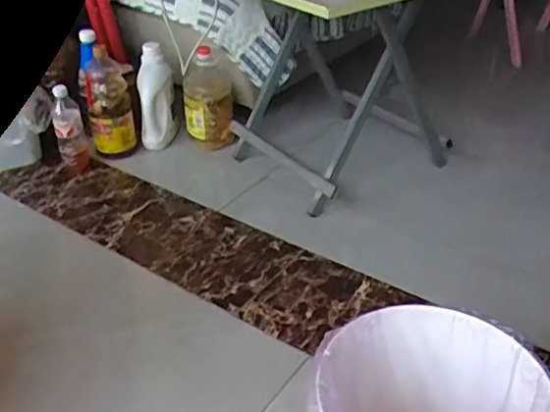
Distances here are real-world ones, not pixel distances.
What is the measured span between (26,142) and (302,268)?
0.736 m

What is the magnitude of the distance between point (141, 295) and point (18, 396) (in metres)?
0.285

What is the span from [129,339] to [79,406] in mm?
152

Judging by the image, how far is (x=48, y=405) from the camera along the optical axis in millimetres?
909

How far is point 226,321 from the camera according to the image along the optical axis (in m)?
1.074

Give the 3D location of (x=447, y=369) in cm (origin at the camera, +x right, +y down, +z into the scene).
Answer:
(20.5, 19.5, 69.7)

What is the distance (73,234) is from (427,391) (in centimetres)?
83.4

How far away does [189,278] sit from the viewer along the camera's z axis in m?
1.160

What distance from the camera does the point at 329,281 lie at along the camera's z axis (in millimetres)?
1152

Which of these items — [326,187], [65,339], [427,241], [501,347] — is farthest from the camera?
[326,187]

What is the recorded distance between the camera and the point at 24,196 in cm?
134.8

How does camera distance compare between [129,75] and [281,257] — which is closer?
[281,257]

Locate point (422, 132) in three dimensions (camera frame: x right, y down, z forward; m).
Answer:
(0.382, -0.189, 1.515)

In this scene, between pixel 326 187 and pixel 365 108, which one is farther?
pixel 365 108

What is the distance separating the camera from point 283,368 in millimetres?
986

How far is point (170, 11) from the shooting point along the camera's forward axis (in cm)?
152.9

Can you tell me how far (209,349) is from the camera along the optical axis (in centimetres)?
103.3

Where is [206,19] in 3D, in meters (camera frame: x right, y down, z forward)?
(-0.170, -0.466, 1.458)

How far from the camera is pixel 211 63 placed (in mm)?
1522

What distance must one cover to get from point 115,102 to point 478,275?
0.946 m

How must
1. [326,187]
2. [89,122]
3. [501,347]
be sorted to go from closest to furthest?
[501,347] → [326,187] → [89,122]

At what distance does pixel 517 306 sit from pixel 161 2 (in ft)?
3.713

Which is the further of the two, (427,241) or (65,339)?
(427,241)
